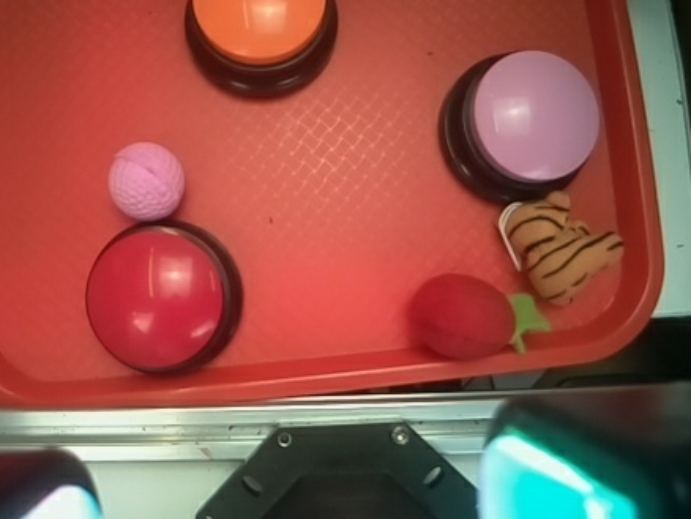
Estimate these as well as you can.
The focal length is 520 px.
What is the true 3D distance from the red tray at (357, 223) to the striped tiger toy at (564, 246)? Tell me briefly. Looks like 11 centimeters.
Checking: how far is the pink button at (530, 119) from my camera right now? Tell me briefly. I'd say 28 centimeters.
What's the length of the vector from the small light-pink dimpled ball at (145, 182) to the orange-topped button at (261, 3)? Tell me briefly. Best guess: 11 centimeters.
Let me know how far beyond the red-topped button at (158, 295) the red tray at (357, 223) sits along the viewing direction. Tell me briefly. 5 centimeters behind.
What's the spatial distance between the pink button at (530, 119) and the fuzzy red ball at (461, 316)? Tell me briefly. Around 11 centimeters.
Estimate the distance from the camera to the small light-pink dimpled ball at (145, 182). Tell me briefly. 26 centimeters, roughly.
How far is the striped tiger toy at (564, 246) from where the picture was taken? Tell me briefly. About 28 centimeters.
